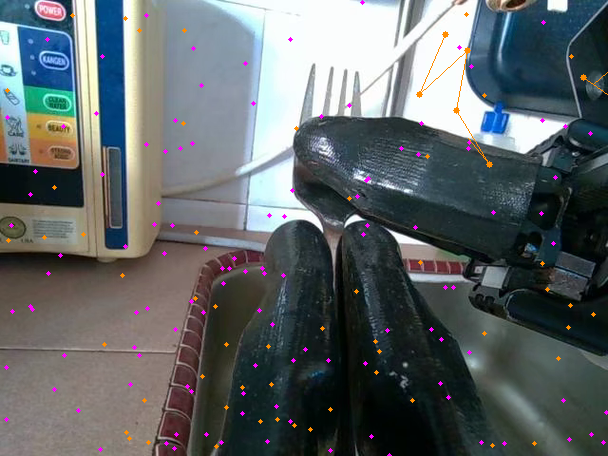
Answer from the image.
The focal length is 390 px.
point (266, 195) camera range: 51 cm.
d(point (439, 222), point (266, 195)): 42 cm.
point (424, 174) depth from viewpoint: 10 cm.
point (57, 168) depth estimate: 30 cm.
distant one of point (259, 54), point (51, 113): Point (259, 54).
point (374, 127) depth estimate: 11 cm.
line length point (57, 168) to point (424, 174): 31 cm.
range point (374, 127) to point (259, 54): 40 cm.
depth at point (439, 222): 10 cm.
